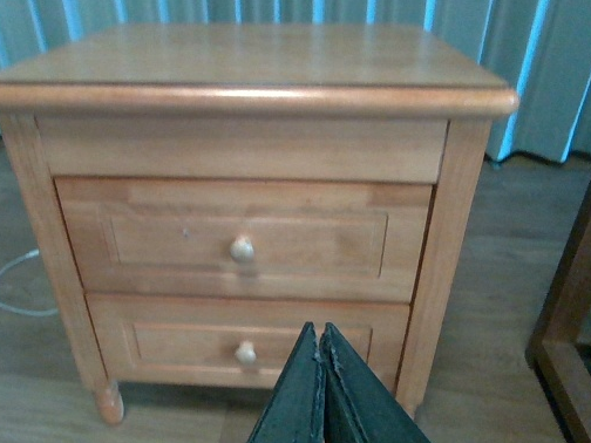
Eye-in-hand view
the point at [477, 377] observed depth: 75.2 cm.
less depth (the shorter drawer at [244, 347] vs the round pale knob at [242, 251]): The round pale knob.
range the wooden nightstand at [244, 116] to the shorter drawer at [244, 347]: 28.3 cm.
nearest pick (the point at [82, 156], the point at [85, 306]): The point at [82, 156].
the point at [584, 381]/the wooden nightstand at [244, 116] farther from lens: The point at [584, 381].
the point at [515, 48] camera depth: 133.6 cm.
